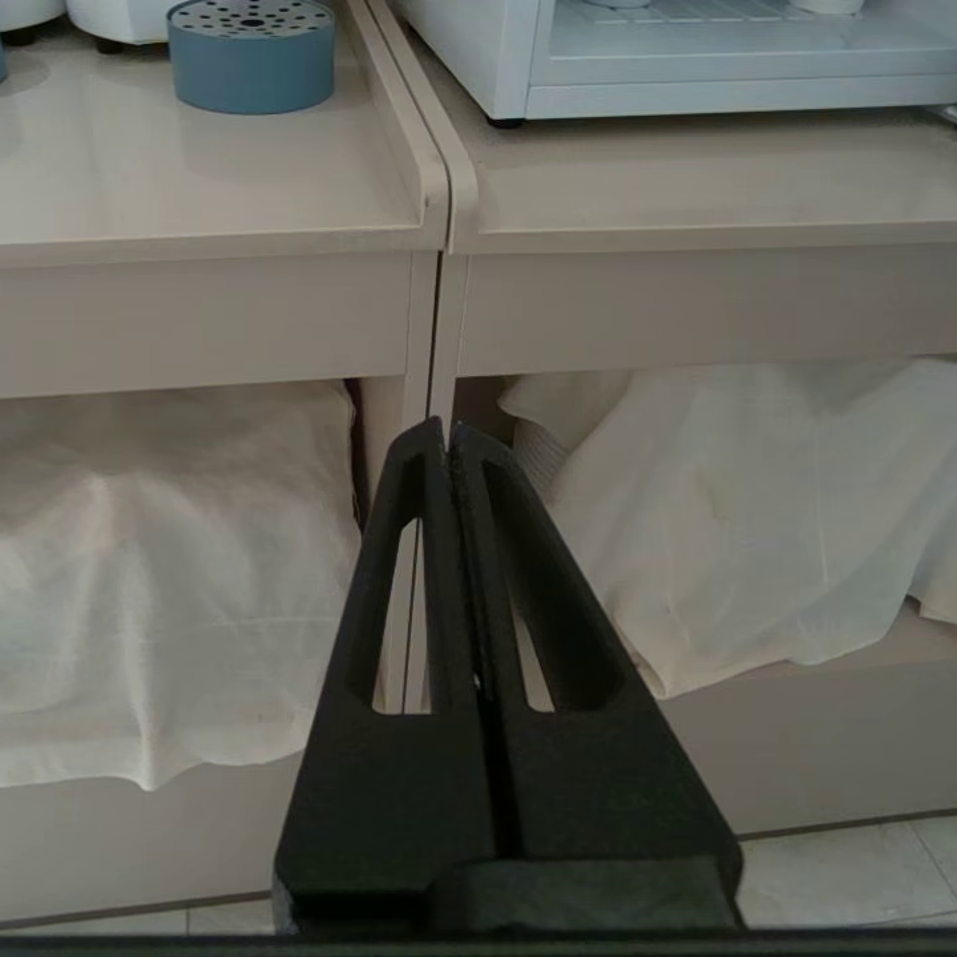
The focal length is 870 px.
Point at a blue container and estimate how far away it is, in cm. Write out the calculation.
Position in the image: (250, 44)
Opposite edges: (170, 57), (332, 57)
Size in pixels = 332 − 170 = 162 px
Real size ≈ 11.2 cm
Depth = focal length × real size / size in pixels = 870 × 11.2 / 162 = 60.1 cm
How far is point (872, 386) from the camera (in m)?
0.747
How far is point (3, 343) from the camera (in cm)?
49.4
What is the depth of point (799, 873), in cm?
110.8
